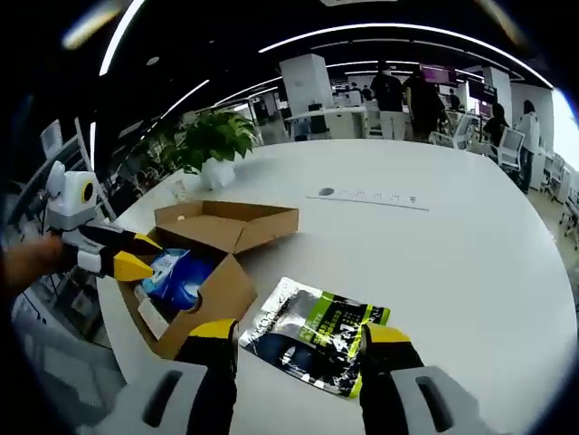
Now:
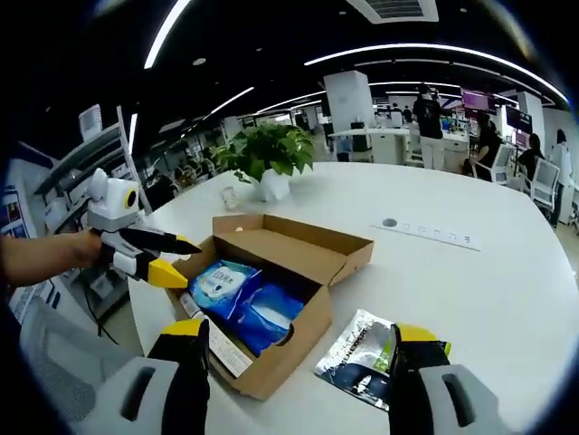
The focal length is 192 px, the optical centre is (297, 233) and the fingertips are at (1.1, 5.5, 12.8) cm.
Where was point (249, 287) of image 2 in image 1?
[179, 267]
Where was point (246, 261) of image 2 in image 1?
[180, 244]
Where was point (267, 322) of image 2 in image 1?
[188, 295]
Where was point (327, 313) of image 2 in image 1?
[245, 283]
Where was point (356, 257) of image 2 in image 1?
[267, 225]
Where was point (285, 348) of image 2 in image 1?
[198, 316]
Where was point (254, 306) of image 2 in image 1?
[183, 284]
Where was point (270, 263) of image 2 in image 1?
[194, 241]
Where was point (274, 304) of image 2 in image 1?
[198, 279]
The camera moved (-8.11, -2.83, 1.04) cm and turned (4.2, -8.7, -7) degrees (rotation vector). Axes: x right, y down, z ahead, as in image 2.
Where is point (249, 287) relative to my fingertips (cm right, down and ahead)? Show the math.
In image 1: (179, 267)
Lens distortion: too large to triangulate
Depth: about 27.6 cm
Right of the camera: about -7.3 cm
Down from the camera: about 8.1 cm
Offset = (right, down, depth) - fingertips = (-7.3, 8.1, 27.6) - (1.1, 5.5, 12.8) = (-8.4, 2.6, 14.8) cm
If I closed now, would that point be between the fingertips? no
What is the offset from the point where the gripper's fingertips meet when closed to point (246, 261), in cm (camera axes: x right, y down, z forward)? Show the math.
In image 1: (180, 244)
Lens distortion: too large to triangulate
Depth: about 32.3 cm
Right of the camera: about -8.9 cm
Down from the camera: about 4.8 cm
Offset = (right, down, depth) - fingertips = (-8.9, 4.8, 32.3) - (1.1, 5.5, 12.8) = (-10.0, -0.7, 19.5) cm
If I closed now, would that point be between the fingertips? no
